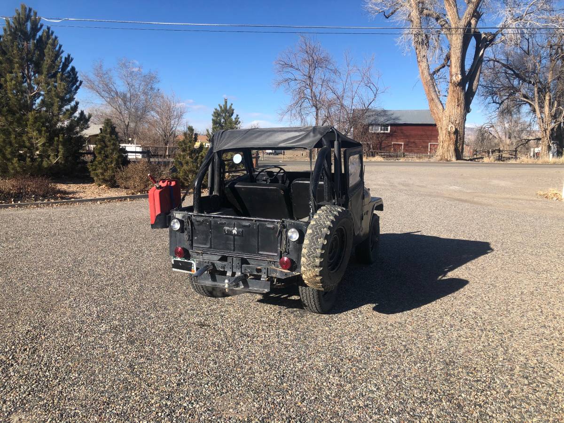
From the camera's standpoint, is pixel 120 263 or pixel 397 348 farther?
pixel 120 263

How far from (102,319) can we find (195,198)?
64.0 inches

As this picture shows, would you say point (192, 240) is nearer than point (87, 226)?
Yes

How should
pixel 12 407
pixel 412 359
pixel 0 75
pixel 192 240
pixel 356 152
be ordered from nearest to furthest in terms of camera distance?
pixel 12 407 < pixel 412 359 < pixel 192 240 < pixel 356 152 < pixel 0 75

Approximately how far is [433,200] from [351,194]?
10.2 metres

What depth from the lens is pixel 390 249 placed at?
7434 millimetres

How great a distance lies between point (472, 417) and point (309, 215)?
228 centimetres

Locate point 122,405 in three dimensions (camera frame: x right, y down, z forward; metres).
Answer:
(-1.12, 1.36, 2.84)

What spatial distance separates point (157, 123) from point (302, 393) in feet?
140

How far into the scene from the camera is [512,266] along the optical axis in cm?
635

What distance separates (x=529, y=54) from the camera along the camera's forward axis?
40.4 m

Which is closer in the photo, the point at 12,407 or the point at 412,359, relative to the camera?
the point at 12,407

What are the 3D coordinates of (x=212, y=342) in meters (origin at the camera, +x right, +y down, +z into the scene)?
(-0.65, 1.22, 3.79)

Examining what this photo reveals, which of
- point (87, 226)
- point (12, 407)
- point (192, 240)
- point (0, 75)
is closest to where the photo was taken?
point (12, 407)

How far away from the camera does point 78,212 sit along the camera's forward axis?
35.8 feet

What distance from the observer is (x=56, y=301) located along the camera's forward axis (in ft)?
15.5

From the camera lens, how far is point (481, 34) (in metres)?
35.4

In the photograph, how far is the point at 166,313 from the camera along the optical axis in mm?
4445

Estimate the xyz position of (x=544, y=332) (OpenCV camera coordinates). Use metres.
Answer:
(2.61, 1.21, 4.04)

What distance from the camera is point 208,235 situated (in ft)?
14.0

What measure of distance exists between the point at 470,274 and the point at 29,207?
11390mm

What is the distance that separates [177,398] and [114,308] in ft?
6.63

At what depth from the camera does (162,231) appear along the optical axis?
28.6ft
